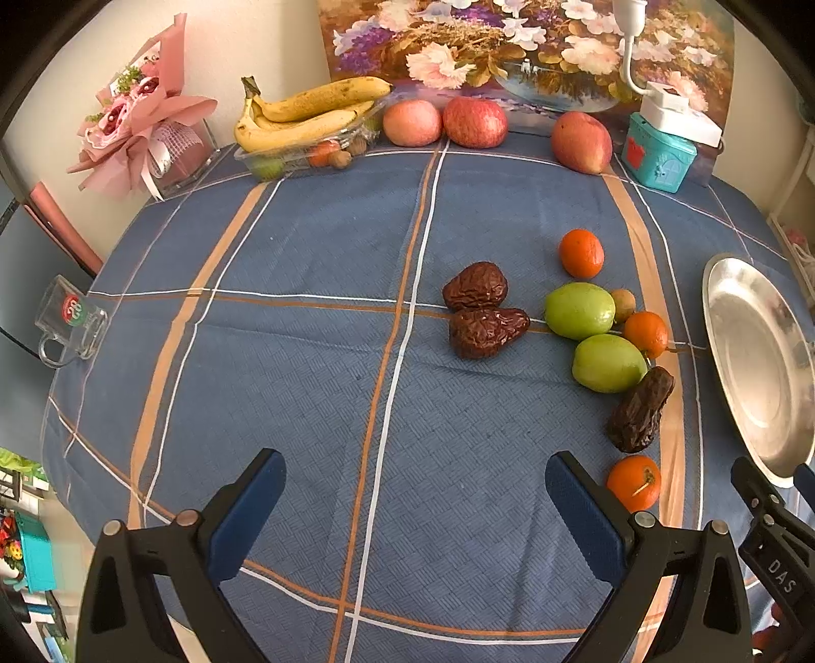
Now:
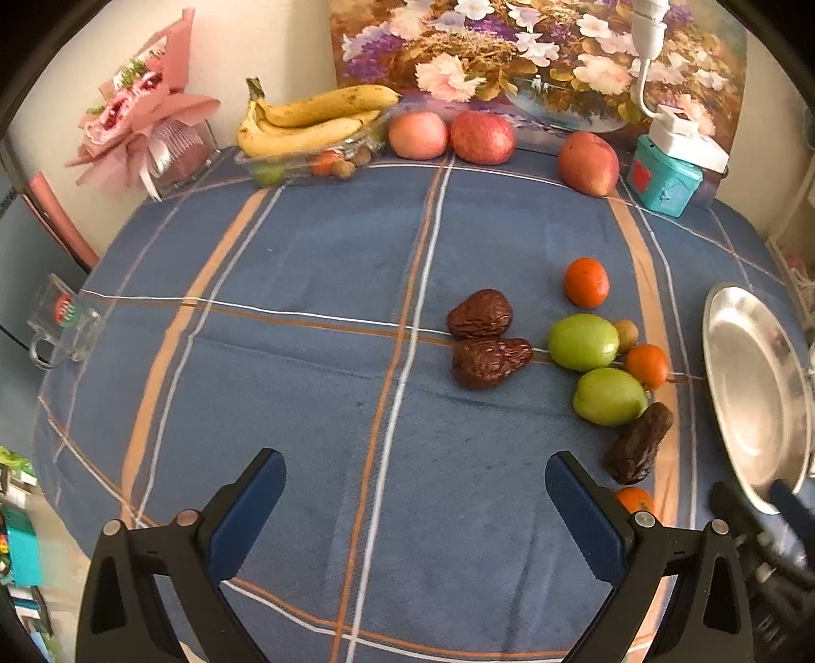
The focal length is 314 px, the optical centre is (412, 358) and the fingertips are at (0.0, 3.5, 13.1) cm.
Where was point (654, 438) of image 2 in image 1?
[656, 402]
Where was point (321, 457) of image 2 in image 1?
[321, 430]
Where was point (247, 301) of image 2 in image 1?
[249, 288]
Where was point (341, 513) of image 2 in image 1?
[341, 486]
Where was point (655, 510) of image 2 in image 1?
[662, 481]
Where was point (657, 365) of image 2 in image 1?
[656, 331]
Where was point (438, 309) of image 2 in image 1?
[435, 284]
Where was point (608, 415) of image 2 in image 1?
[608, 381]
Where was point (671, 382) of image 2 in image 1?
[672, 352]
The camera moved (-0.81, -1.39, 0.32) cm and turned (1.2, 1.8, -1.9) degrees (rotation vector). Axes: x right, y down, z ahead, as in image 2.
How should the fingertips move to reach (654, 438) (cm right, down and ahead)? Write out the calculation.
Same point in image 1: (656, 402)
Lens distortion: too large to triangulate
Depth ≈ 13.4 cm
Right of the camera ≈ 13.8 cm
Down from the camera ≈ 4.5 cm
From the fingertips = (right, down, depth) − fingertips = (13.8, 4.5, 13.4) − (0.0, 3.5, 13.1) = (13.8, 1.0, 0.3) cm
Would the fingertips close on that exact spot? no
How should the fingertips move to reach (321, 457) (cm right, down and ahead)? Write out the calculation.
Same point in image 1: (321, 430)
Lens distortion: too large to triangulate
Depth ≈ 18.6 cm
Right of the camera ≈ -5.8 cm
Down from the camera ≈ 6.2 cm
From the fingertips = (right, down, depth) − fingertips = (-5.8, 6.2, 18.6) − (0.0, 3.5, 13.1) = (-5.8, 2.7, 5.5) cm
Would the fingertips close on that exact spot? no
